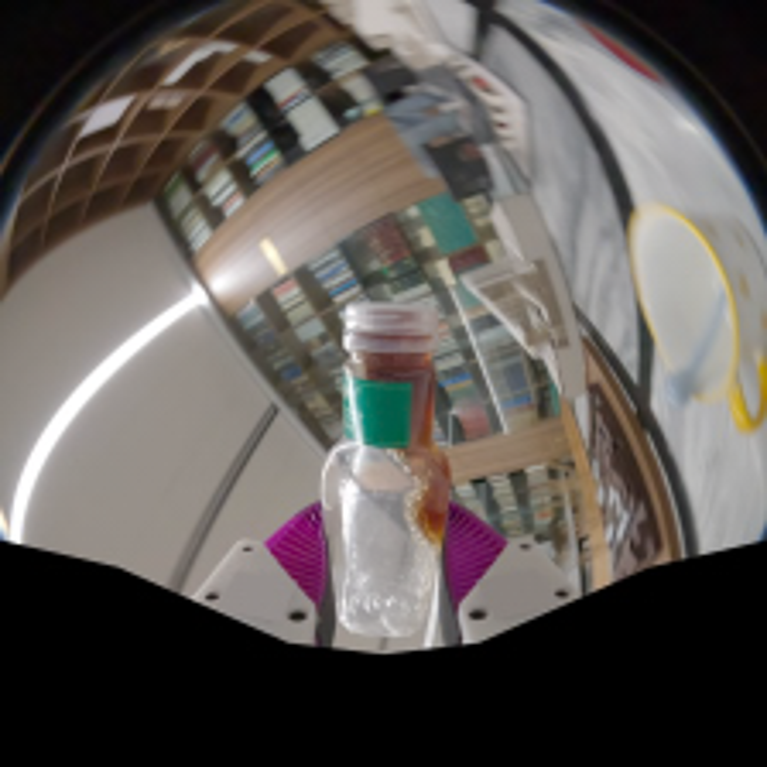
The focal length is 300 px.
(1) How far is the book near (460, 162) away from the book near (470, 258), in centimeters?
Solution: about 171.5 cm
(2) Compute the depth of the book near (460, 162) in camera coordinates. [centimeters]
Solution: about 40.4 cm
